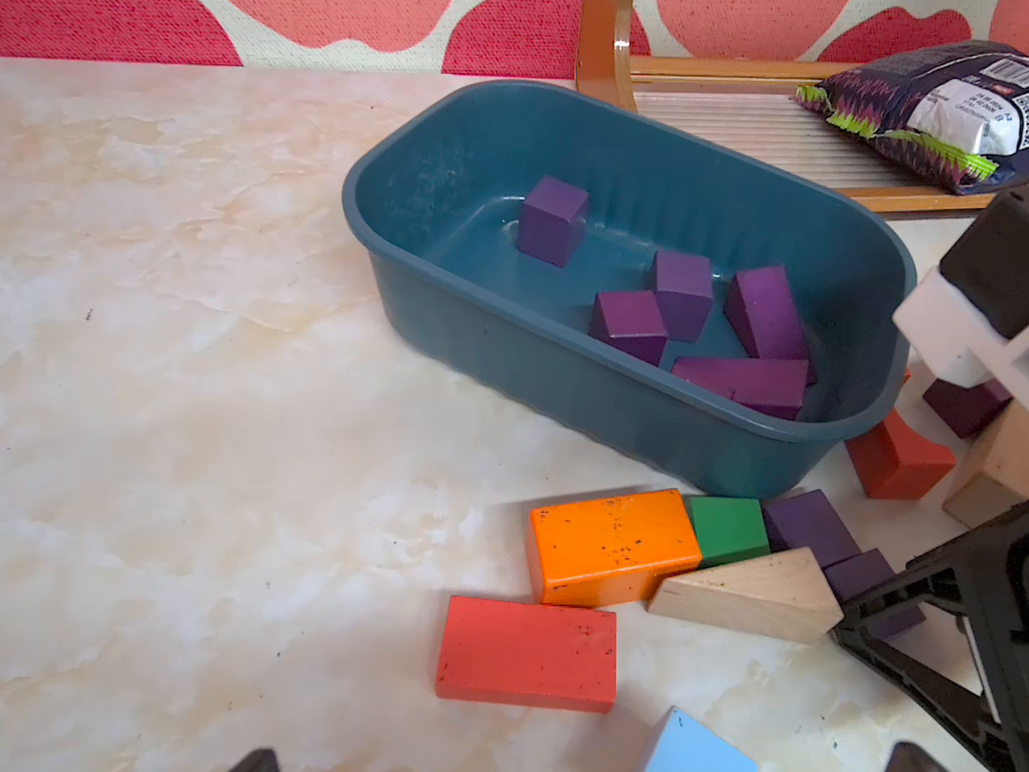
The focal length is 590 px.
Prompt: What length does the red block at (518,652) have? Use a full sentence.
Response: The estimated length of the red block at (518,652) is 5.8 centimeters.

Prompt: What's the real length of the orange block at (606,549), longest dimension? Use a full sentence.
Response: The longest side of the orange block at (606,549) is approximately 6.1 centimeters.

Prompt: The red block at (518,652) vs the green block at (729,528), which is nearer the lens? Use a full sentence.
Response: Comparing the red block at (518,652) with the green block at (729,528), the nearer to the camera is the red block.

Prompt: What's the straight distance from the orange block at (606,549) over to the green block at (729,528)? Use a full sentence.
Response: As the crow flies, the orange block at (606,549) to the green block at (729,528) is 5.7 centimeters.

